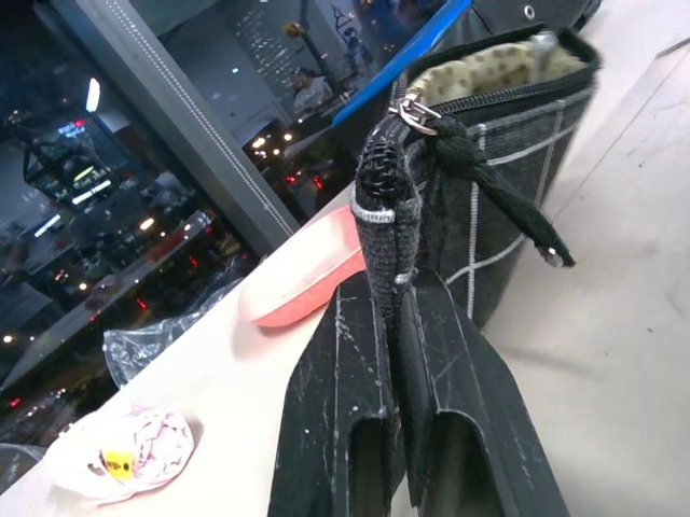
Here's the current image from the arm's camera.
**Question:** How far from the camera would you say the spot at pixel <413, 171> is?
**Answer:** Approximately 9.1 cm.

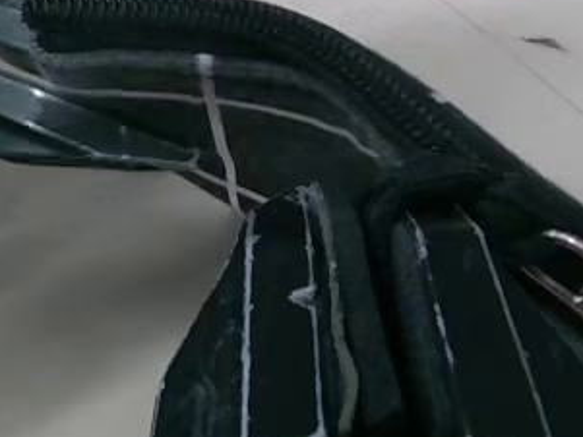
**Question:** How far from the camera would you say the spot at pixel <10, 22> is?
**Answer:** Approximately 14.0 cm.

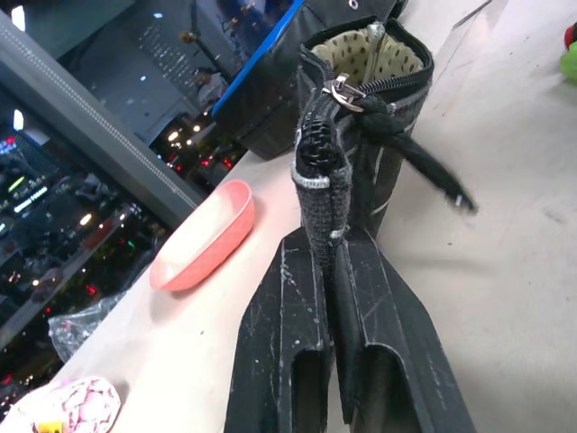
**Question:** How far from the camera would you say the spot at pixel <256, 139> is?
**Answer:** Approximately 48.1 cm.

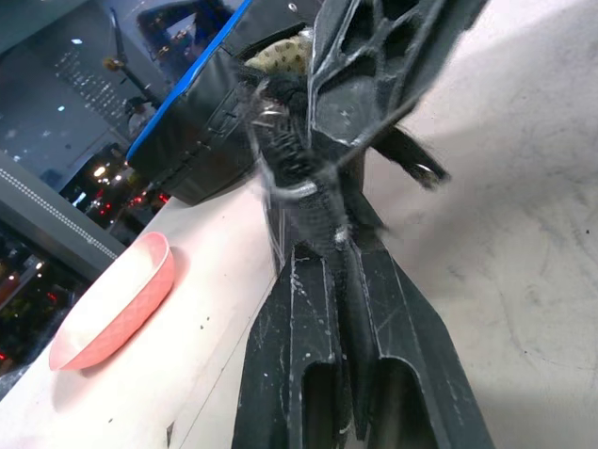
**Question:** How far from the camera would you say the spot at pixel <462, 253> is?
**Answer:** Approximately 16.1 cm.

